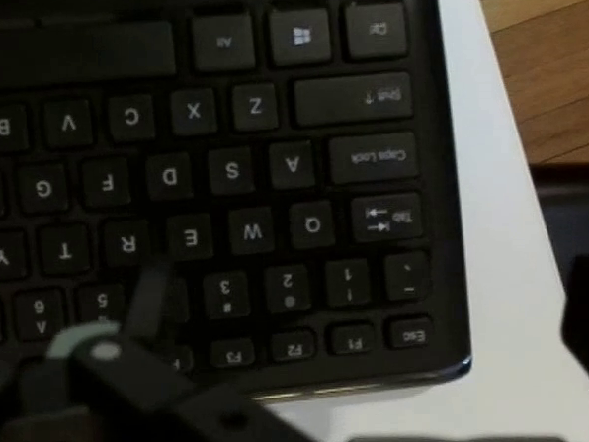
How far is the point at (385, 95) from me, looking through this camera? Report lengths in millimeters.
Roughly 227 mm
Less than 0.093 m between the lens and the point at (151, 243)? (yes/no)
No
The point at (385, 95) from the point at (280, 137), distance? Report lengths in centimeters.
Roughly 3.5 cm
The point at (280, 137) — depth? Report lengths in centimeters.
Roughly 22.4 cm
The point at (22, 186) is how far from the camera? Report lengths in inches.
Roughly 8.3 in
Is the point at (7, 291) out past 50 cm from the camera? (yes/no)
No
